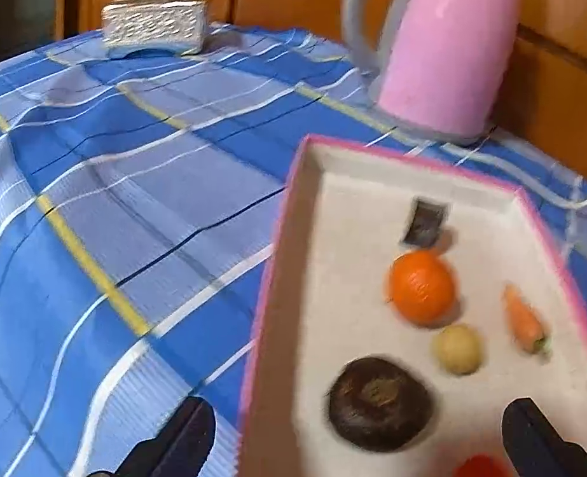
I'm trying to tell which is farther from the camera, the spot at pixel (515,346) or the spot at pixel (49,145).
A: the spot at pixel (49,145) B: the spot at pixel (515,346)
A
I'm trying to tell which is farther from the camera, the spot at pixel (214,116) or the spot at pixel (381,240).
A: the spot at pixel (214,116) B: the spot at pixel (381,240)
A
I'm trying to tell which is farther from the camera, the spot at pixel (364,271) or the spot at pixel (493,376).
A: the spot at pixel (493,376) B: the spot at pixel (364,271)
B
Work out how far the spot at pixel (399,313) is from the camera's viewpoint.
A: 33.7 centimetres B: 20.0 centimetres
B
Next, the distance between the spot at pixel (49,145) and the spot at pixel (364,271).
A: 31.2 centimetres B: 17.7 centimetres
A
